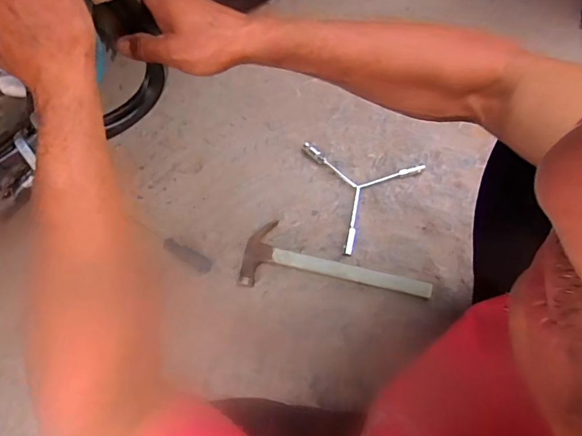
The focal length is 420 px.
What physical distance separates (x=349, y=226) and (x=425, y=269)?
154mm

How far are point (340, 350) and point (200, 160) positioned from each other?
0.443 metres

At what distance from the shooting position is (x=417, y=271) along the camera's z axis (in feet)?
2.463

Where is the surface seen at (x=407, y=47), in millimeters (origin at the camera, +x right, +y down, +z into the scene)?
(107, -157, 386)

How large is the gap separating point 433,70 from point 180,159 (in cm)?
56.5

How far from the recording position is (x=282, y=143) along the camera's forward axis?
2.753 feet

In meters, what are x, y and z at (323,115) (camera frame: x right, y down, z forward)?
(0.065, -0.206, 0.840)

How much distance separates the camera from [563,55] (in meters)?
0.950

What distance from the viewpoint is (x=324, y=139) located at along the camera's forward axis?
0.837 meters

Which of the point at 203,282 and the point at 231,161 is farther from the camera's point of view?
the point at 231,161

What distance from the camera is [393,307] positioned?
0.716 metres

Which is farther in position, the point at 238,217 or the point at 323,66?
the point at 238,217

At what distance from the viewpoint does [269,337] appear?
71.1 cm

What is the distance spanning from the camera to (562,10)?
38.61 inches

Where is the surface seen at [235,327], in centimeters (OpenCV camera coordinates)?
(-9.4, 18.6, 71.5)

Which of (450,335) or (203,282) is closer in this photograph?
(450,335)

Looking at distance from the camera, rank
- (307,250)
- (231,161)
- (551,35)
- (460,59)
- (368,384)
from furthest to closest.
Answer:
1. (551,35)
2. (231,161)
3. (307,250)
4. (368,384)
5. (460,59)

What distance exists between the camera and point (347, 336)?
703 millimetres

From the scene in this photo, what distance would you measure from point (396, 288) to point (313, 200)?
21.9 centimetres

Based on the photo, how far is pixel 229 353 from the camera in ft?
2.310

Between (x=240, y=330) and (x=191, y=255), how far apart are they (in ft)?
0.510

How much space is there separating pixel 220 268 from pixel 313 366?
229 mm

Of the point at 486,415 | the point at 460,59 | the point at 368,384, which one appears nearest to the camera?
the point at 486,415
